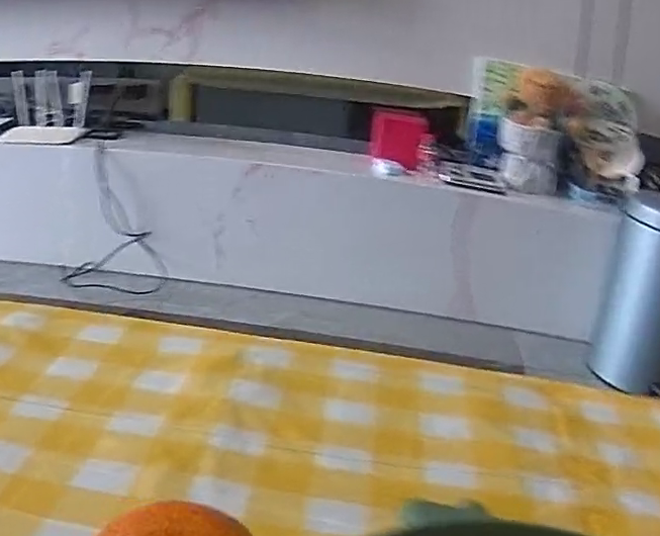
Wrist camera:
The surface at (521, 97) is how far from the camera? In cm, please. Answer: About 182 cm.
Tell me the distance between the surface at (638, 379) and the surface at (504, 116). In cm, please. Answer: Roughly 70 cm.
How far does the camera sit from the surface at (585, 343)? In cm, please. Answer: 178 cm from the camera.
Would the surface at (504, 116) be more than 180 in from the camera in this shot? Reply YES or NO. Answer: NO
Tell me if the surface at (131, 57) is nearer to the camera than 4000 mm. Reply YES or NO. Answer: YES
